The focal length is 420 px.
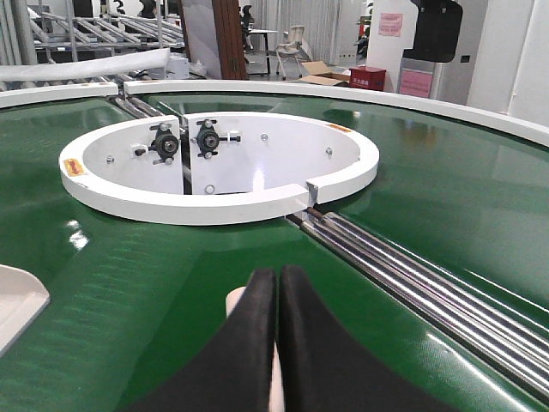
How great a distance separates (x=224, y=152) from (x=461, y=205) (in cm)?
64.2

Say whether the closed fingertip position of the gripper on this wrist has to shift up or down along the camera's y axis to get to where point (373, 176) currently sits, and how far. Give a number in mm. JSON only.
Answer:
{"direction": "up", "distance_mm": 59}

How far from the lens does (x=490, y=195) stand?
2.657 feet

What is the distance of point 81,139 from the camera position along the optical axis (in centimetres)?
88.7

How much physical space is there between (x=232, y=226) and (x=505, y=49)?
11.234ft

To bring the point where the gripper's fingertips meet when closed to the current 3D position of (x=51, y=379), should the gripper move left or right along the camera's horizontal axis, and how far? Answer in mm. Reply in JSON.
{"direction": "left", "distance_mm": 199}

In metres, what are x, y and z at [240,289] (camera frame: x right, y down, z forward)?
(-0.033, 0.094, 0.406)

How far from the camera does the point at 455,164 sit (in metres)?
0.971

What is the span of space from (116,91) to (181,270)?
3.710ft

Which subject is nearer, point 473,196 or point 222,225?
point 222,225

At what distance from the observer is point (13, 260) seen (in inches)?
21.63

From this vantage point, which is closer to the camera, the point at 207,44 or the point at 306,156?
the point at 306,156

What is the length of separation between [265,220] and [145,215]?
18.4 cm

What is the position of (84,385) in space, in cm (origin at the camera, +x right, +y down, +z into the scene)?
(-16.8, 17.2, 37.7)

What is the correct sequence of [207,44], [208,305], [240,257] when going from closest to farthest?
[208,305] → [240,257] → [207,44]

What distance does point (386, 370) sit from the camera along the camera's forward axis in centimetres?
6.9

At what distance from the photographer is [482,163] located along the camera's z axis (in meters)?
0.983

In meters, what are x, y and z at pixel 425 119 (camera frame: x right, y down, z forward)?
(0.480, -0.229, 1.366)

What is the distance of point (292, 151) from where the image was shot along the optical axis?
115.0cm

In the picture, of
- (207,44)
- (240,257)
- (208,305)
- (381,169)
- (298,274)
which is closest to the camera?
(298,274)

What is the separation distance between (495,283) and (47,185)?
28.88 inches

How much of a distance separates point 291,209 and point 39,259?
0.360 metres

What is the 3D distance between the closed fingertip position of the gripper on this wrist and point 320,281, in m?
0.424

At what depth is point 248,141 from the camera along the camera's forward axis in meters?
1.176

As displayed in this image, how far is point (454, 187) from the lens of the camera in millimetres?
841

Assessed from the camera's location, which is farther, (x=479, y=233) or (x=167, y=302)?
(x=479, y=233)

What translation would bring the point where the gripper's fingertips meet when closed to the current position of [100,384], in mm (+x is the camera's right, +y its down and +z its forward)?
(-154, 141, 258)
